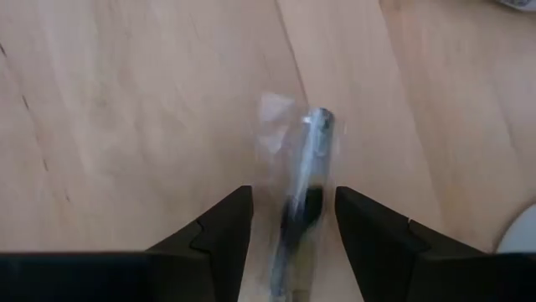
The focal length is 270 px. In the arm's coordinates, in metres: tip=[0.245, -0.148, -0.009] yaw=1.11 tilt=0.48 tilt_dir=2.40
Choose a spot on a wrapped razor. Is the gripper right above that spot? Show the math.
Wrapped razor: at (306, 181)
Going straight down, the gripper lands at: (295, 200)
Offset right in the image ≈ 0.004 m
Offset up in the image ≈ 0.008 m
Image right, in the arm's axes = (cos(yaw), sin(yaw)) = (cos(1.11), sin(1.11)) = (0.445, 0.896)
Image up, in the arm's axes = (-sin(yaw), cos(yaw)) = (-0.896, 0.445)
Move = offset right × image right + offset up × image up = 0.004 × (0.445, 0.896) + 0.008 × (-0.896, 0.445) = (-0.005, 0.007) m
Goal = tip + move = (0.245, -0.148) + (-0.005, 0.007) = (0.240, -0.141) m
Length of the move = √((-0.005)² + 0.007²) = 0.009 m
Lined up (within 0.02 m)? 0.009 < 0.02, so yes
